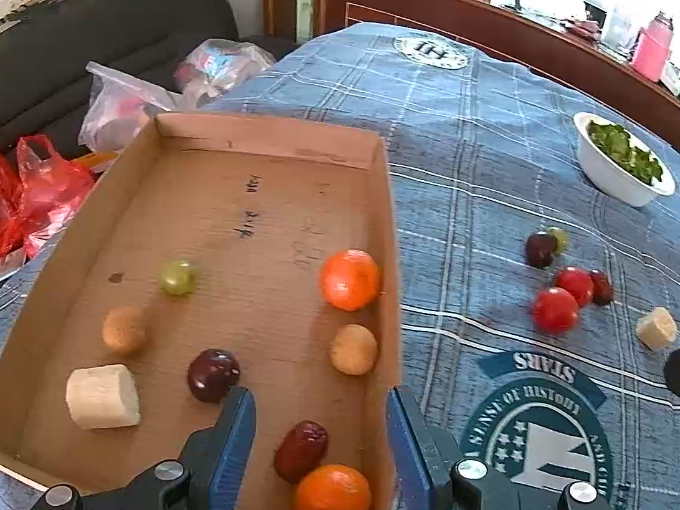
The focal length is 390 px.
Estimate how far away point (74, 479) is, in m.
0.158
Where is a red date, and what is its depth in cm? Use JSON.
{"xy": [301, 449], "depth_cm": 17.0}
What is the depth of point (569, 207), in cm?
32.5
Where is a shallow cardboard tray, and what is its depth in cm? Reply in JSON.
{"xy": [263, 128], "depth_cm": 30.8}
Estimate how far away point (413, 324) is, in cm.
23.9
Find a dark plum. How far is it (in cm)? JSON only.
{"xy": [213, 375], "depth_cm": 18.3}
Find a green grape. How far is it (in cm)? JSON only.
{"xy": [176, 277], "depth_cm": 21.9}
